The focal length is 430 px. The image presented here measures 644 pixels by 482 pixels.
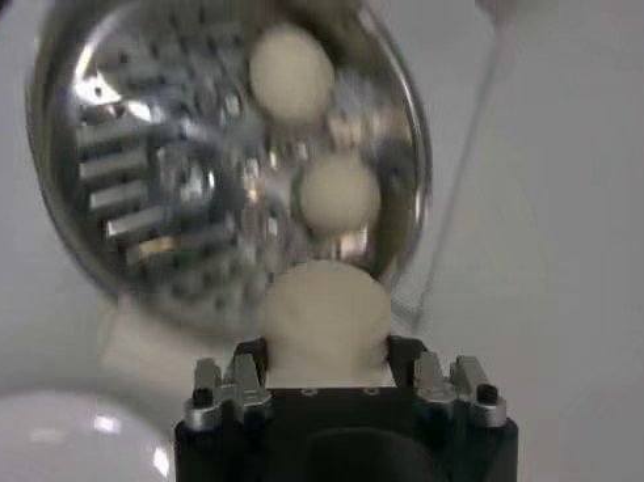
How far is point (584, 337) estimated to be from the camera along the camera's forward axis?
44.5 centimetres

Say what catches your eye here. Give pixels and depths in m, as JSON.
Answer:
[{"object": "perforated tray", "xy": [137, 184], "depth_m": 0.322}]

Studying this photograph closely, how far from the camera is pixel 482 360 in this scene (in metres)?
0.521

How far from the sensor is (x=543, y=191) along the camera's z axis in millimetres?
564

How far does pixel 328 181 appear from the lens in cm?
37.2

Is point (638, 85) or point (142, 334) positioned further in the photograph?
point (638, 85)

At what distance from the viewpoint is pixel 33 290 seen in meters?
0.408

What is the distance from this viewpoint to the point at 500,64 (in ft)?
2.474

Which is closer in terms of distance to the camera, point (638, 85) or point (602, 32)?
point (638, 85)

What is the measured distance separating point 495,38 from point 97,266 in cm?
76.9

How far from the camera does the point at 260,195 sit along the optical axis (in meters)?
0.370

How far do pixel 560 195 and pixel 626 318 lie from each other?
7.04 inches

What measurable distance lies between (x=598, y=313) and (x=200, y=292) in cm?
39.4

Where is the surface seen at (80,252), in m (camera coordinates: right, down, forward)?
(-0.156, 0.007, 0.273)

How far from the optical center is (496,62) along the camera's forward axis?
0.764 meters

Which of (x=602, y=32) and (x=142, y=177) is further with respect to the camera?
(x=602, y=32)

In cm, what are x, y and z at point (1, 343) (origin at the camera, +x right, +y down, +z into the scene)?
(-30.0, 9.6, 39.1)

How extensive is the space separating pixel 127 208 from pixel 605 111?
22.08 inches
